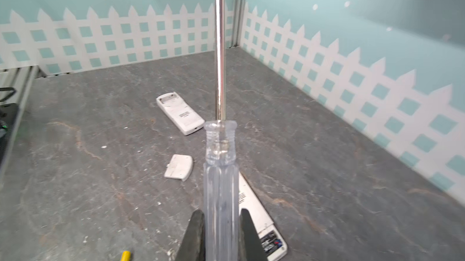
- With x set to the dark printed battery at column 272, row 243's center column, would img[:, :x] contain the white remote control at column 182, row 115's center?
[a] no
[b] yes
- [b] yes
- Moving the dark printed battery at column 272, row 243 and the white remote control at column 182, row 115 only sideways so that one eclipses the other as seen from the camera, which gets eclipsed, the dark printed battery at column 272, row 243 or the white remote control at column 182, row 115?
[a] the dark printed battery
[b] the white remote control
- [b] the white remote control
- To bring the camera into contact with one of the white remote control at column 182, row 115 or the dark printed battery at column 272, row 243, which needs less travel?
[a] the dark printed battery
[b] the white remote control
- [a] the dark printed battery
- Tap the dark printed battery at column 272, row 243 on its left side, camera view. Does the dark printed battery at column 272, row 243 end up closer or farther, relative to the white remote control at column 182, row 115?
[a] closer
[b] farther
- [b] farther
